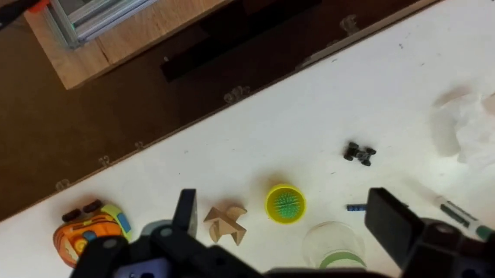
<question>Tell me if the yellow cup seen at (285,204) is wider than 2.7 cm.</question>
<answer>yes</answer>
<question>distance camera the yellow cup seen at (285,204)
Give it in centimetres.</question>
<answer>44.9 cm</answer>
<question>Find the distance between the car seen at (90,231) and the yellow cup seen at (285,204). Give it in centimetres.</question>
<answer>28.8 cm</answer>
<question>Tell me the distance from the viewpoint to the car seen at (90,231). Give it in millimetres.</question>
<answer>467 mm</answer>
